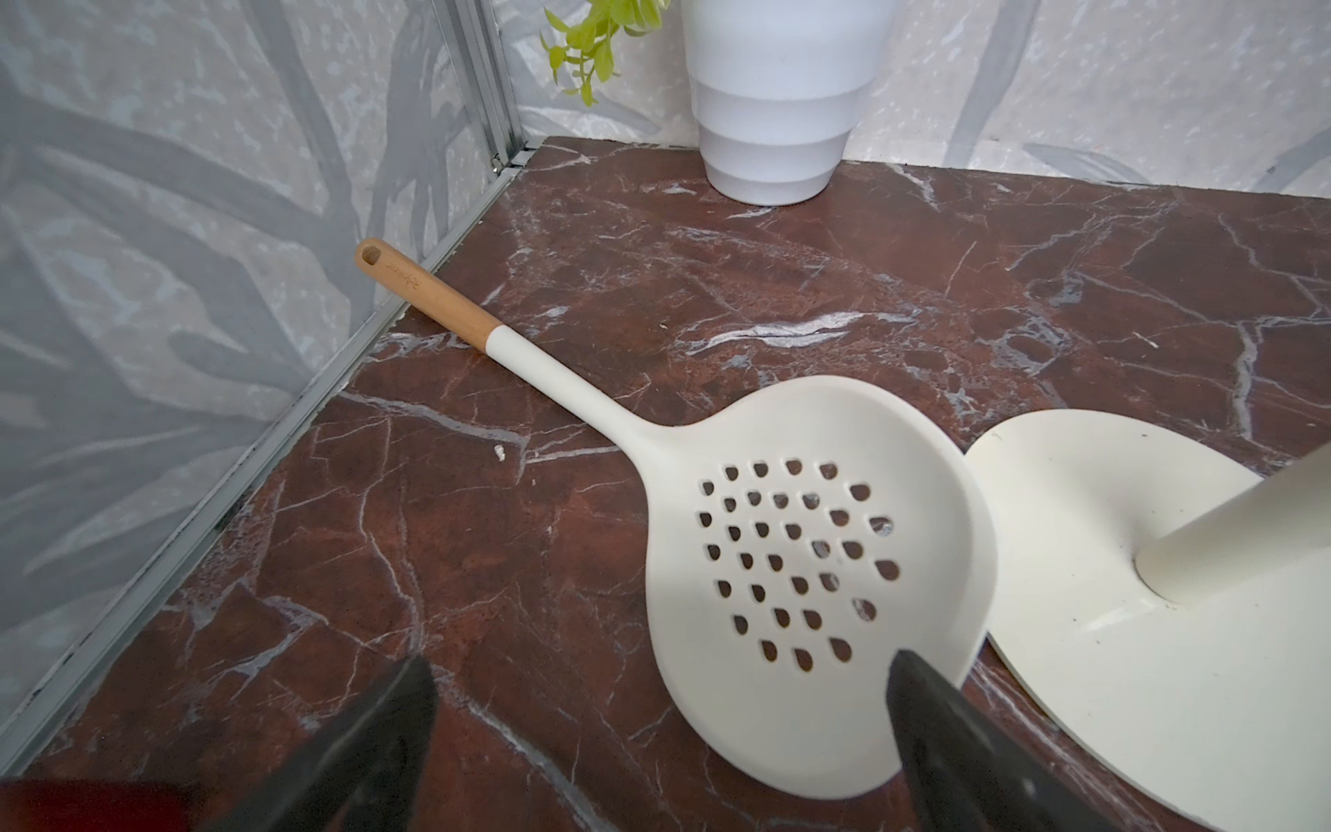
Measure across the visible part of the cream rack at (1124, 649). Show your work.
True size ~ 13.6 cm
Opposite edges: (1148, 423), (1148, 794)
Size in pixels = 794 - 423 = 371 px
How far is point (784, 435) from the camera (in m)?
0.168
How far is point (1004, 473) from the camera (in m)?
0.189
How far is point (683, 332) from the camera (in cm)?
25.3
